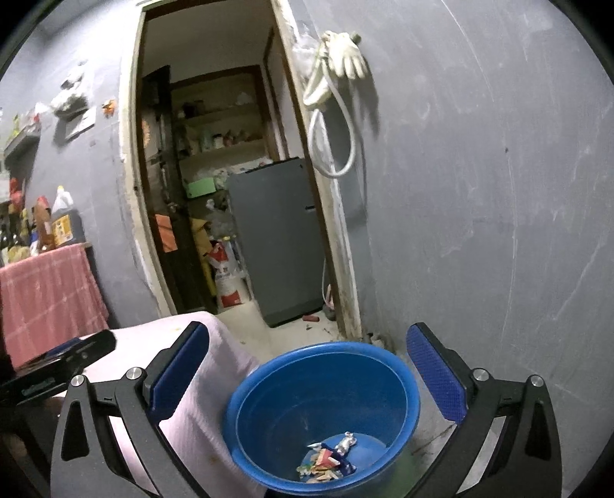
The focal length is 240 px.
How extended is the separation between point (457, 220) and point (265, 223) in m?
0.901

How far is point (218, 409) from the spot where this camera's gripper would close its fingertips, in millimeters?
254

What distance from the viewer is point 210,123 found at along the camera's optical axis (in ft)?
5.847

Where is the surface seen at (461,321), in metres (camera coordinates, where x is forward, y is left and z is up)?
(0.510, -0.417, -0.176)

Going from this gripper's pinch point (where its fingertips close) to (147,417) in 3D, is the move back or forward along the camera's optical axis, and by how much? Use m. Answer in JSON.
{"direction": "back", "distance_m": 0.085}

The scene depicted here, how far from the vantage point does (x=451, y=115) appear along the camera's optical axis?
0.370 meters

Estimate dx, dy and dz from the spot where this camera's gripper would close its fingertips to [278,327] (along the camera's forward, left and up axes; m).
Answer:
(1.177, 0.151, -0.373)

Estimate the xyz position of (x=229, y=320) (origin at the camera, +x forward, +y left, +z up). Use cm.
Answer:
(151.2, 51.3, -43.7)

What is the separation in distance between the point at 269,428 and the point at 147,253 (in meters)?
0.703

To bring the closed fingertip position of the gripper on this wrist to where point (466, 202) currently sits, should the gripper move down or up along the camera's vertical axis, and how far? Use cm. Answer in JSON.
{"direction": "up", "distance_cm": 15.5}

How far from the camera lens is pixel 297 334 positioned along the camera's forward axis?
1.202 metres

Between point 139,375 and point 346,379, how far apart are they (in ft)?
1.284

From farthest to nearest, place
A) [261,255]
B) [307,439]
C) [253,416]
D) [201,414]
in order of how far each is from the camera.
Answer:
[261,255], [307,439], [253,416], [201,414]

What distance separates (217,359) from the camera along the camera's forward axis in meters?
0.334

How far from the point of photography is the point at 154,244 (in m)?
0.760

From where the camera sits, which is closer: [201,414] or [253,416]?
[201,414]

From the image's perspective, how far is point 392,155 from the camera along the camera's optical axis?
2.041ft

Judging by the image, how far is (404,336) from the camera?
80.9cm

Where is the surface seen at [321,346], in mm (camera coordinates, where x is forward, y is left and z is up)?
(394, -30, -159)

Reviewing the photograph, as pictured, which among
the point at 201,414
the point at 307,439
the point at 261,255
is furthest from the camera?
the point at 261,255

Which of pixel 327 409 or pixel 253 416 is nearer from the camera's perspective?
pixel 253 416

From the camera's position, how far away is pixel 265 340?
1204 mm

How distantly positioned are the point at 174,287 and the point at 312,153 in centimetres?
74.9

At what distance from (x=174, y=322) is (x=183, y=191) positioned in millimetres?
1418

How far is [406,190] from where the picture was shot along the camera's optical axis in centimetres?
61.6

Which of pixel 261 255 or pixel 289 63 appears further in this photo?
pixel 261 255

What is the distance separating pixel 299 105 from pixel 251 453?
1.044 meters
